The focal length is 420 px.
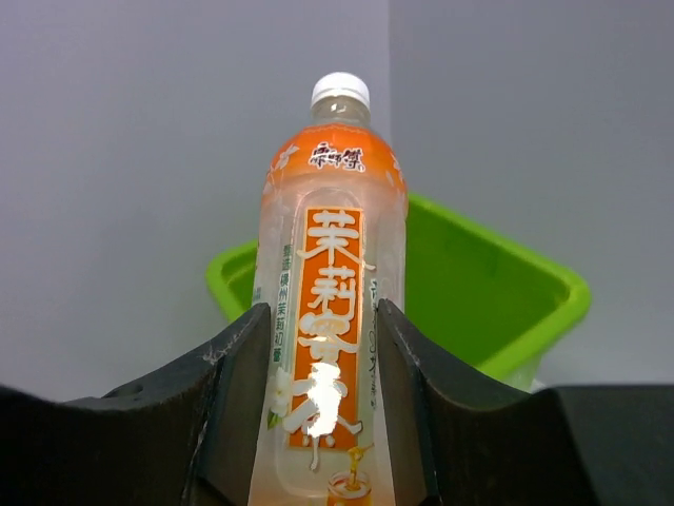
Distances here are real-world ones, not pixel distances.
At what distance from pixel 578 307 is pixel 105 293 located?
54.5 cm

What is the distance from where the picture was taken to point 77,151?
0.45 meters

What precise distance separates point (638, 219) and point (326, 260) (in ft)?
1.73

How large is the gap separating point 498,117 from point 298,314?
1.783 feet

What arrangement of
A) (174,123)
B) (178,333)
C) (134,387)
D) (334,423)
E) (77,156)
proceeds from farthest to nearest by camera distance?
(178,333)
(174,123)
(77,156)
(334,423)
(134,387)

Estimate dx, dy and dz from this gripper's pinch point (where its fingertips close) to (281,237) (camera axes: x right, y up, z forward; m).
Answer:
(-0.016, 0.026, 0.003)

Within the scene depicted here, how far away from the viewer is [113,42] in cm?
43.3

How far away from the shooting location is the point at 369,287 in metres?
0.14

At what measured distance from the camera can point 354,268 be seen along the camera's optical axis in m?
0.14

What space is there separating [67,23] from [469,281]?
502 mm

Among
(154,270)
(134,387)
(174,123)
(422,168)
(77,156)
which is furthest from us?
(422,168)

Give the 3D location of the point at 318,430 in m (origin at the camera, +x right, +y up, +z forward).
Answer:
(-0.006, -0.054, 0.128)

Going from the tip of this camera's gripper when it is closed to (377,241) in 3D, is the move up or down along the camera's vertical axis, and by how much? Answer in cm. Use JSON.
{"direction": "up", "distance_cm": 2.4}

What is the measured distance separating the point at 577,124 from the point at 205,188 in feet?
1.60

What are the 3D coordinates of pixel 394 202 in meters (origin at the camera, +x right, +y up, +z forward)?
(0.021, 0.020, 0.159)

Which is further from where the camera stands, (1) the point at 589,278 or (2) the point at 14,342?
(1) the point at 589,278

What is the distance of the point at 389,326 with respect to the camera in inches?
4.43

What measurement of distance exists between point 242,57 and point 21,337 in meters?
0.44

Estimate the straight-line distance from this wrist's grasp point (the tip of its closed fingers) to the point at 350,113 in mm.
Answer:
93

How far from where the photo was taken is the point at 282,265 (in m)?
0.15

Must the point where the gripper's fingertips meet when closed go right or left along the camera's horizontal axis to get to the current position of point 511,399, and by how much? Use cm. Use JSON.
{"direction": "right", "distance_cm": 1.9}

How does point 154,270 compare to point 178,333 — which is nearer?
point 154,270

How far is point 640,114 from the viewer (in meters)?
0.46

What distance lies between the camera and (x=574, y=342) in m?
0.66

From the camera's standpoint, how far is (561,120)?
521 mm

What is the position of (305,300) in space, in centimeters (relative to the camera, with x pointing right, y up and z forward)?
(-1.1, -1.5, 13.9)

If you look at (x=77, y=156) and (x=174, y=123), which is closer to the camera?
(x=77, y=156)
